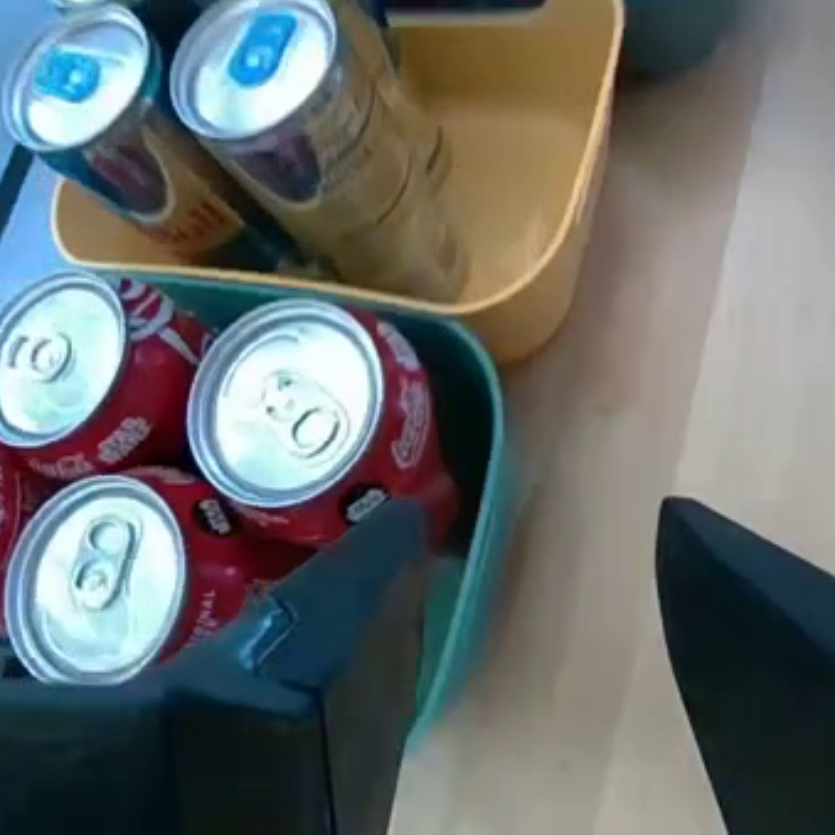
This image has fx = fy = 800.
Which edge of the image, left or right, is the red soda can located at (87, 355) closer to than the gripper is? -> left
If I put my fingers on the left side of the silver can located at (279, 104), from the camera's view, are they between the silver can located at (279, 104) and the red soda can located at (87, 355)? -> yes
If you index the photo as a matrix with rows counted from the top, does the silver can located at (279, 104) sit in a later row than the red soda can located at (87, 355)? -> no
